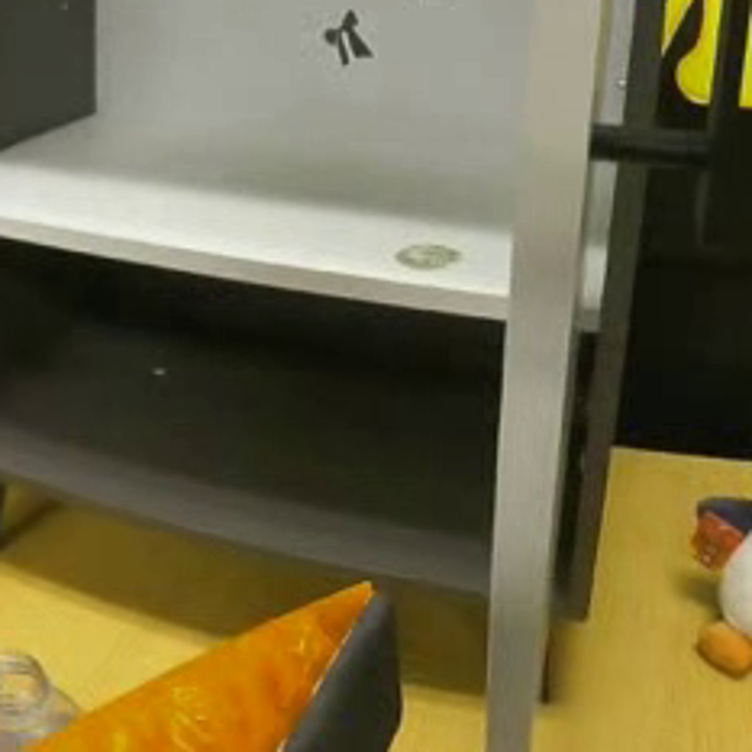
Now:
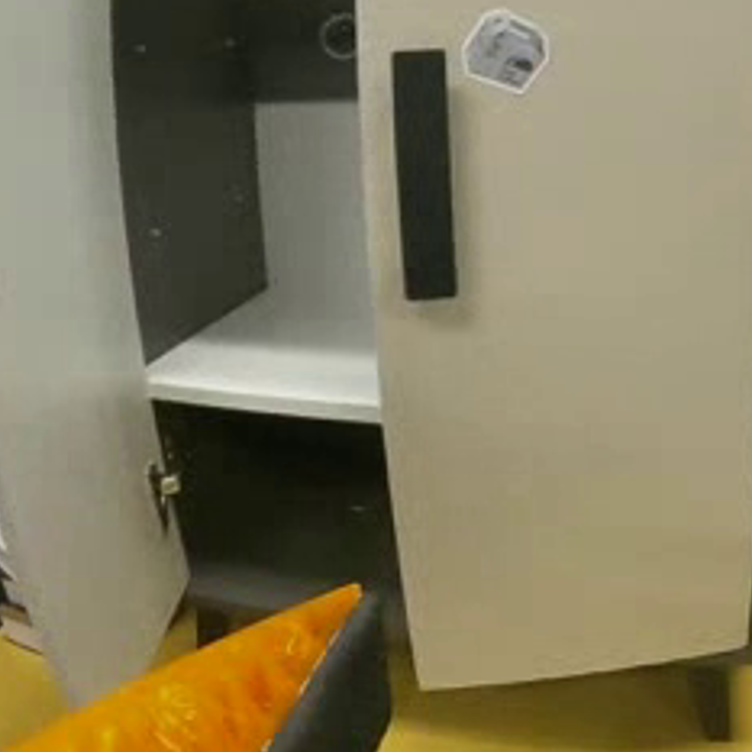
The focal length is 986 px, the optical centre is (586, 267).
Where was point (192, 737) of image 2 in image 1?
on the gripper
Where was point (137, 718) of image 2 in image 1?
on the gripper
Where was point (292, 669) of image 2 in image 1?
on the gripper
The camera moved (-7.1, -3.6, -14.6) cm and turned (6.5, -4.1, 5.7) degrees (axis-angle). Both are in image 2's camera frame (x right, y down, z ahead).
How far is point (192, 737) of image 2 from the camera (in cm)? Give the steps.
In image 1: it moves with the camera, so can't triangulate
Estimated depth: about 10.1 cm
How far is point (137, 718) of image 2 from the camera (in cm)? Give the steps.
In image 1: it moves with the camera, so can't triangulate
Estimated depth: about 10.2 cm
